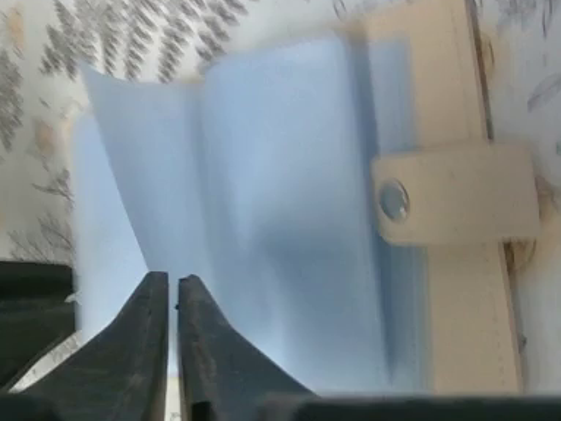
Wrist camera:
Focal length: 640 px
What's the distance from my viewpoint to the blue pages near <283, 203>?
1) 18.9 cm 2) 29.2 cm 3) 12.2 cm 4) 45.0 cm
1)

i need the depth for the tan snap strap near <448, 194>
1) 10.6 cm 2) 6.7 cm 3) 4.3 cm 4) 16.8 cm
4)

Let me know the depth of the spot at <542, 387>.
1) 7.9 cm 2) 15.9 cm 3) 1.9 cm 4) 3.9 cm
2)

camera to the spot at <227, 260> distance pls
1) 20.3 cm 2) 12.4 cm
1)

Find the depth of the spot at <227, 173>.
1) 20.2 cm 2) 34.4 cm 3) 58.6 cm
1)

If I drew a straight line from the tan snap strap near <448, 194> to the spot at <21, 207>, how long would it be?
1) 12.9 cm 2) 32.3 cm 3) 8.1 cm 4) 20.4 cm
4)

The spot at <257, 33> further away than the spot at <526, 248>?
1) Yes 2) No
1)

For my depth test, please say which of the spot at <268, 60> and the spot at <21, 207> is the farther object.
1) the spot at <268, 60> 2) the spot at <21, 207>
2)

